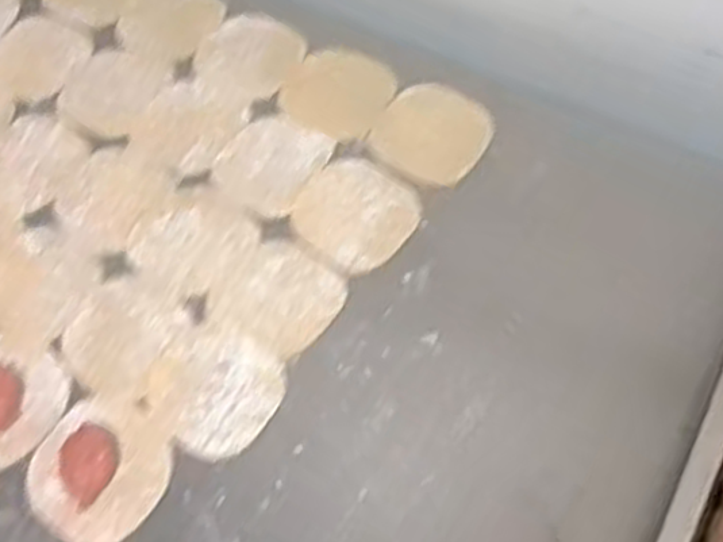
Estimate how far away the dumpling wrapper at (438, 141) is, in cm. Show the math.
Opposite edges: (388, 104), (478, 161)
True size ≈ 7.8 cm
Size in pixels = √((478 - 388)² + (161 - 104)²) = 107 px
Focal length ≈ 980 px
Distance = focal length · true size / size in pixels = 980 · 7.8 / 107 = 71.4 cm
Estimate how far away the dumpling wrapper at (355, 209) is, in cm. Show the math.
Opposite edges: (312, 176), (399, 249)
True size ≈ 7.9 cm
Size in pixels = √((399 - 312)² + (249 - 176)²) = 114 px
Distance = focal length · true size / size in pixels = 980 · 7.9 / 114 = 67.9 cm
